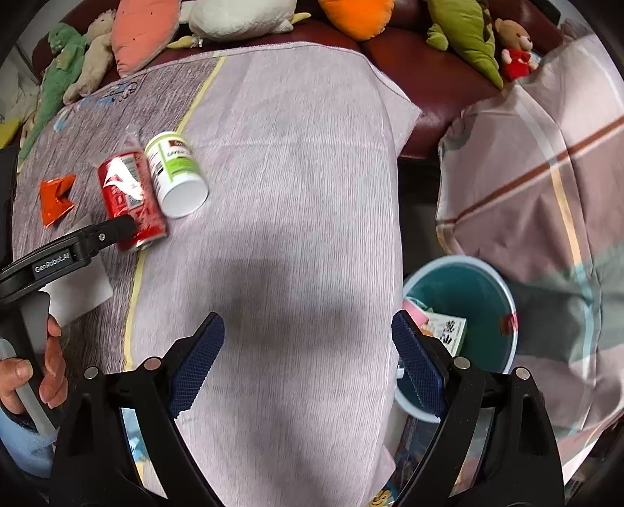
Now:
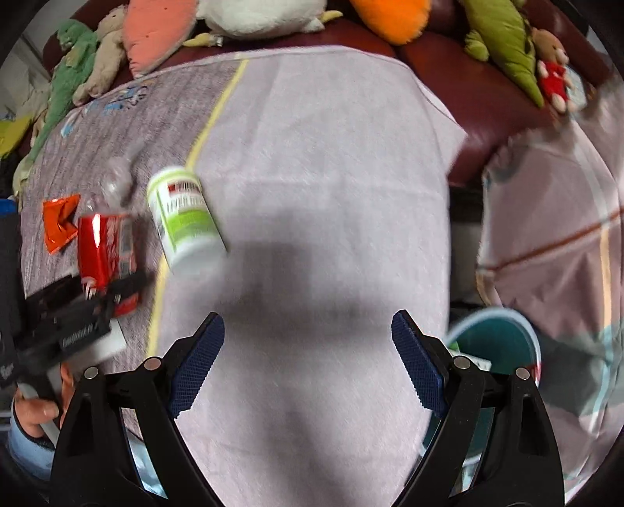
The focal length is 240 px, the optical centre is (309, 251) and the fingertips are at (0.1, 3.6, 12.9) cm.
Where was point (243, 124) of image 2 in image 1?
[221, 105]
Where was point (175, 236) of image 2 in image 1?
[172, 174]
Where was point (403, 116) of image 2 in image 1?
[354, 92]
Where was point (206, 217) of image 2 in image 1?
[192, 164]
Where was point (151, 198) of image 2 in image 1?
[151, 151]
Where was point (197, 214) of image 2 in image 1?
[188, 161]
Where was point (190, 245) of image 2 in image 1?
[180, 180]
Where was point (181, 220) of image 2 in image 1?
[178, 163]
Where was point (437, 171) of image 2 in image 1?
[383, 131]
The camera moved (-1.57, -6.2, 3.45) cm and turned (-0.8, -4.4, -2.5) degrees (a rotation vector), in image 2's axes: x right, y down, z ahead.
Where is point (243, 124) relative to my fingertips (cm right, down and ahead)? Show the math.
Match in image 1: (221, 105)
Lens distortion: too large to triangulate
Estimated depth: about 23.3 cm
Right of the camera: about -7.3 cm
Down from the camera: about -14.2 cm
Offset = (right, down, depth) - fingertips = (-7.3, -14.2, 23.3) - (0.1, 3.6, 12.9) = (-7.4, -17.8, 10.4) cm
Between the fingers? no
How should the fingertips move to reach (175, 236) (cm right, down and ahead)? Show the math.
Match in image 1: (172, 174)
Lens distortion: too large to triangulate
Estimated depth: about 15.4 cm
Right of the camera: about -9.6 cm
Down from the camera: about -1.1 cm
Offset = (right, down, depth) - fingertips = (-9.6, -1.1, 15.4) - (0.1, 3.6, 12.9) = (-9.7, -4.7, 2.5) cm
Between the fingers? no
